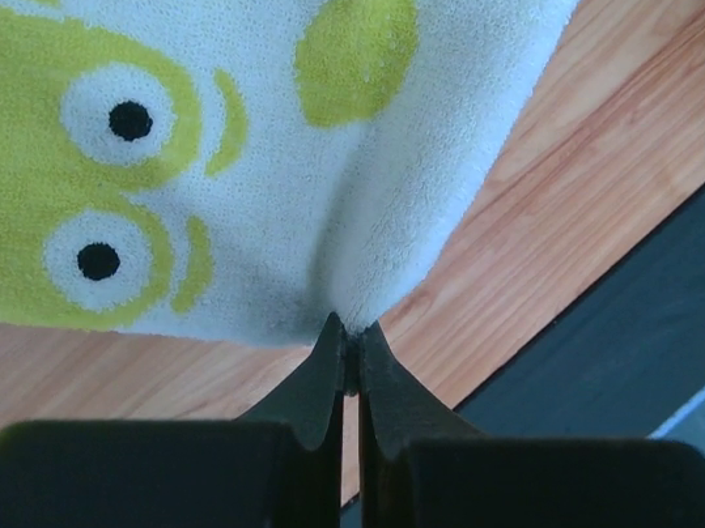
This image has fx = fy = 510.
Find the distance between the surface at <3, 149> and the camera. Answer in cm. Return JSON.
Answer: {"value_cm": 11.0}
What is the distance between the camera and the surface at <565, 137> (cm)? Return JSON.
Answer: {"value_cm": 17.7}
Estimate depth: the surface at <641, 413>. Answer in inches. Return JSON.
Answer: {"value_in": 10.2}
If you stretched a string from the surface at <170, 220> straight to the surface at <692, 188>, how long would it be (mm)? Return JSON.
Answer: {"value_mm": 206}
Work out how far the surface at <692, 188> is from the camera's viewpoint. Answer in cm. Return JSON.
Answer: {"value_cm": 21.0}
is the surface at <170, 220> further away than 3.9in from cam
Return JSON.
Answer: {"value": true}
